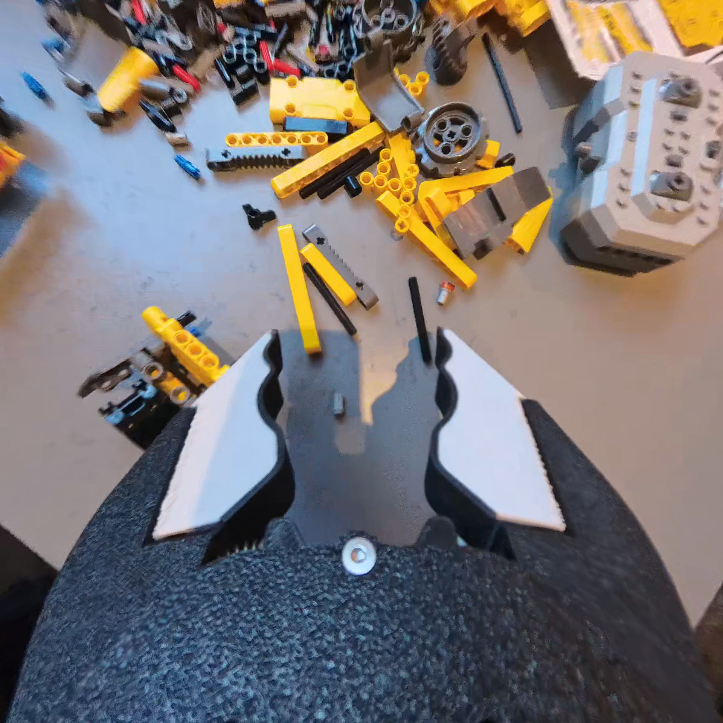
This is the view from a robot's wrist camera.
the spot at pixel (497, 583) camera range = 0.048 meters
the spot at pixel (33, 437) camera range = 0.154 meters
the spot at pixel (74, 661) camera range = 0.043 meters
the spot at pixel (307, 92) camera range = 0.171 meters
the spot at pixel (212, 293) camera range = 0.166 meters
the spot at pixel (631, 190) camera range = 0.146 meters
